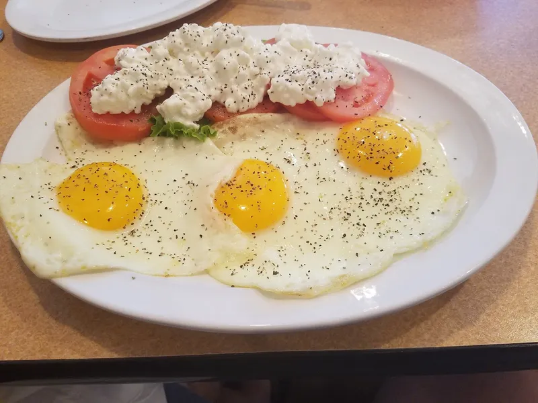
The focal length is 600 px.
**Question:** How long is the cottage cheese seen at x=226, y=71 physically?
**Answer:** roughly 0.156 m

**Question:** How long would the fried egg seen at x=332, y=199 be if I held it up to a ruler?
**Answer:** roughly 0.128 m

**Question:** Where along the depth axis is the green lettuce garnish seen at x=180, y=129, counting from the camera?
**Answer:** roughly 0.333 m

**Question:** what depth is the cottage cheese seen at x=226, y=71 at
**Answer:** roughly 0.339 m

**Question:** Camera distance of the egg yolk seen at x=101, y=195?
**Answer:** roughly 0.305 m

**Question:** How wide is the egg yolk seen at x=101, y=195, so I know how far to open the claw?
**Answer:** roughly 0.045 m

